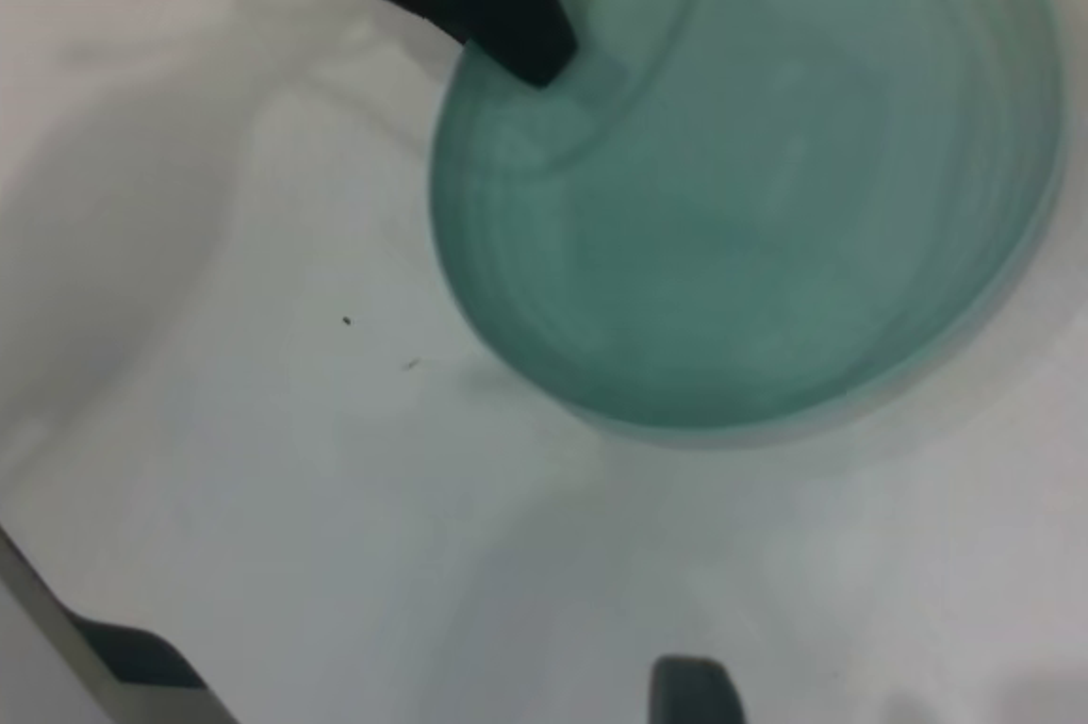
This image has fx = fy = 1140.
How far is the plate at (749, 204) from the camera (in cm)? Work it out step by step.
Actual span ~ 18.9 cm
Opposite edges: (430, 212), (1041, 212)
Span in the image = 1041 - 430 = 611 px
Depth = focal length * actual span / span in the image = 1140 * 18.9 / 611 = 35.3 cm
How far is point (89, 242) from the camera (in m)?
0.484
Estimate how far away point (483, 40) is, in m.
0.385
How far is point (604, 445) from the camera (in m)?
0.370
